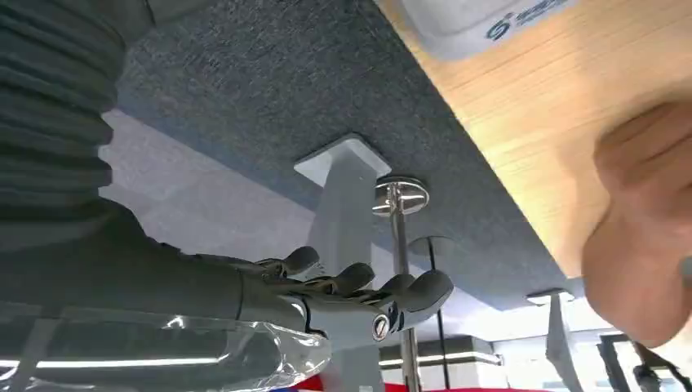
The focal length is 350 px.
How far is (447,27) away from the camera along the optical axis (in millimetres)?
148

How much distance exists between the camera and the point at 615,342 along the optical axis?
513.0cm

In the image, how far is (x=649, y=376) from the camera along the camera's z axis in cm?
152.9

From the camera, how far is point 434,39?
0.157 m

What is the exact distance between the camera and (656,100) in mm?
223
